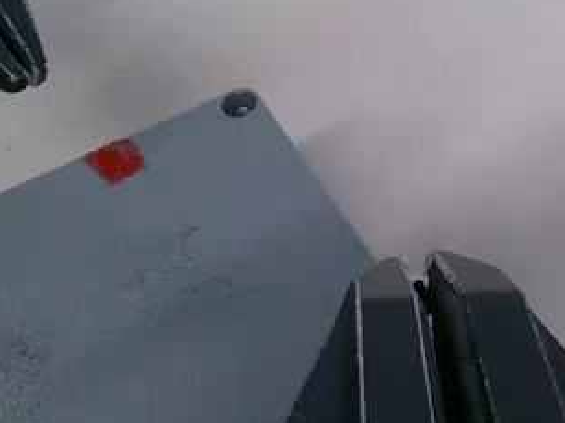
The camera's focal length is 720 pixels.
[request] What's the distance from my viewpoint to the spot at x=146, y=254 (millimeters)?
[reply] 132
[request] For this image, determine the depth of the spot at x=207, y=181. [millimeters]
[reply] 140
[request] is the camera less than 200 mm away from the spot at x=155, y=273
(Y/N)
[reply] Y
